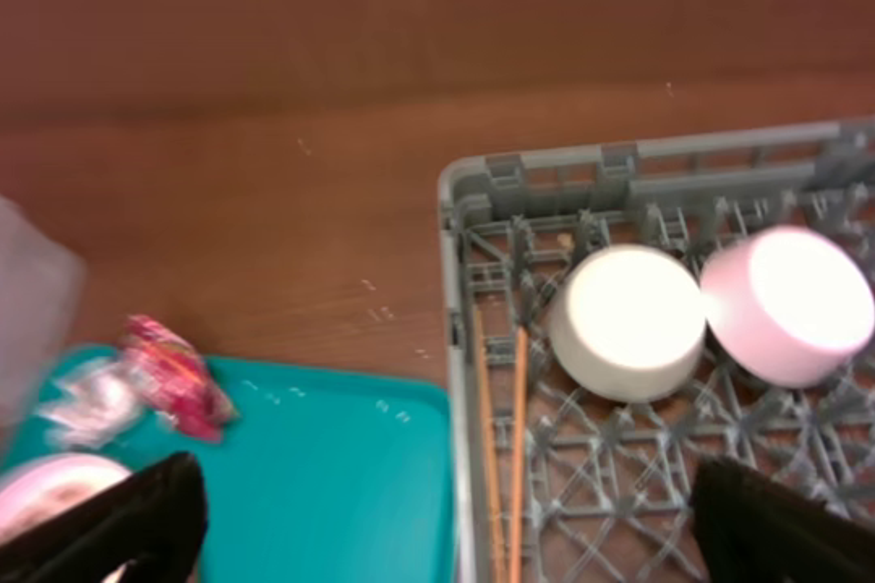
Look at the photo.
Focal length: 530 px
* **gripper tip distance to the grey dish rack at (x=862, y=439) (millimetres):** 440
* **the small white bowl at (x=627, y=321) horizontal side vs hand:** right
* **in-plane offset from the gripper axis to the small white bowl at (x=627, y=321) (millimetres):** right: 124; down: 103
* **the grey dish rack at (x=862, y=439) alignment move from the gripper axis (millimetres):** right: 311; down: 196
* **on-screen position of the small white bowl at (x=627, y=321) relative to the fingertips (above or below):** above
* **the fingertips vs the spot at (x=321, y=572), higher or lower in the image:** higher
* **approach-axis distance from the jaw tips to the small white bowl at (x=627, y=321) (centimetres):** 25.7
